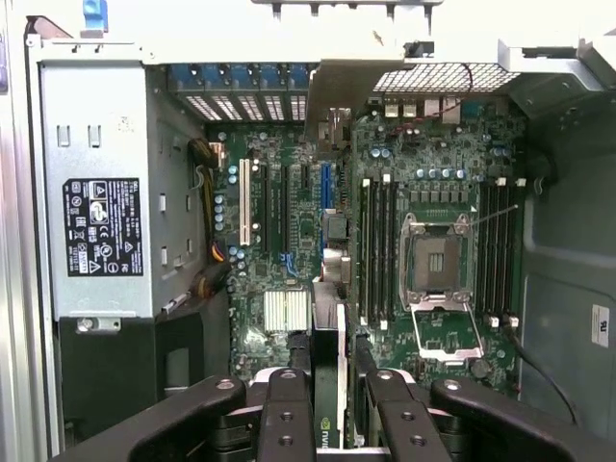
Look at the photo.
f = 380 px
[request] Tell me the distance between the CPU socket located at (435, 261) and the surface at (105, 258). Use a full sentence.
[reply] The straight-line distance between the CPU socket located at (435, 261) and the surface at (105, 258) is 30.4 centimeters.
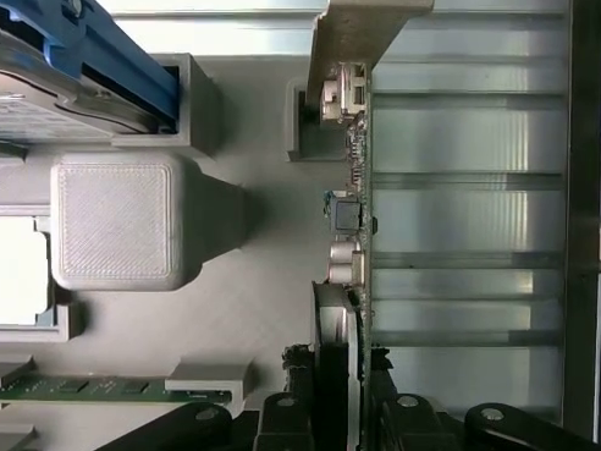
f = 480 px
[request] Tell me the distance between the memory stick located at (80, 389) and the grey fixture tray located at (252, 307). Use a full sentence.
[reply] The straight-line distance between the memory stick located at (80, 389) and the grey fixture tray located at (252, 307) is 8.7 centimeters.
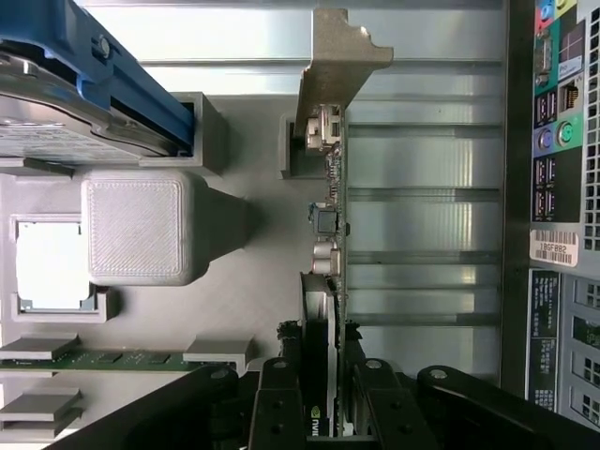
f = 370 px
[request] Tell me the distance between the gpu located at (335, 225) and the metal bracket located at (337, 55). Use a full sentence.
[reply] The straight-line distance between the gpu located at (335, 225) and the metal bracket located at (337, 55) is 6.2 centimeters.
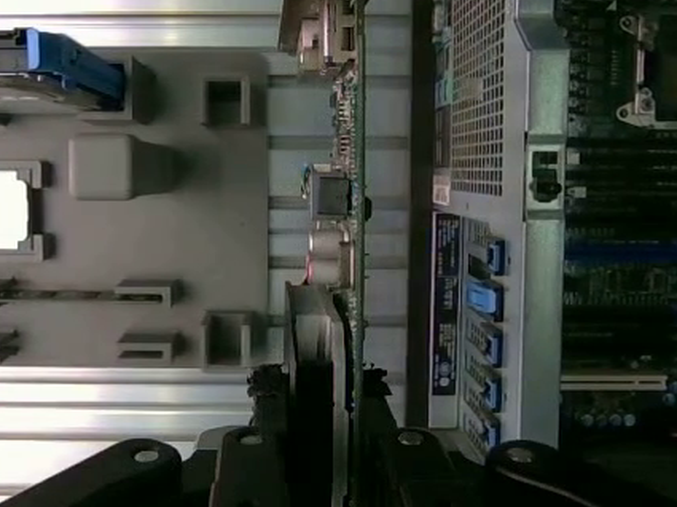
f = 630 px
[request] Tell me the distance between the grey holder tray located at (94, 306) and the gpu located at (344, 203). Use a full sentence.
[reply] The straight-line distance between the grey holder tray located at (94, 306) and the gpu located at (344, 203) is 31.3 centimeters.
